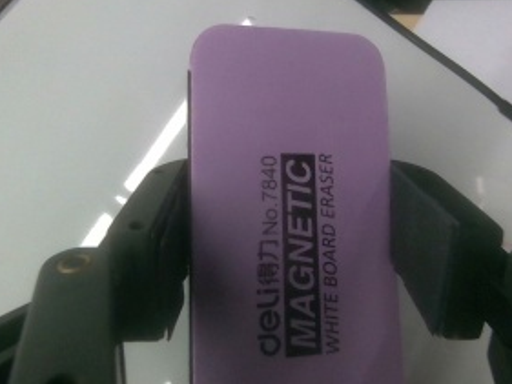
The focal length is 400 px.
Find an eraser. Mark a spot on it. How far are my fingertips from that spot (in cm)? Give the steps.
Where the fingertips would meet: at (283, 192), depth ≈ 11.4 cm
Eraser: at (296, 321), depth ≈ 8.3 cm
Forward = object depth − fingertip depth = 8.3 − 11.4 = -3.1 cm
Right of the fingertips ≈ 0.0 cm
Down from the fingertips ≈ 2.5 cm
Straight-line distance = √(forward² + right² + down²) = √((-3.1)² + 0.0² + 2.5²) = 4.0 cm
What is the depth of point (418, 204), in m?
0.079
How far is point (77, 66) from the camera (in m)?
0.121
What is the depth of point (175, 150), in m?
0.117
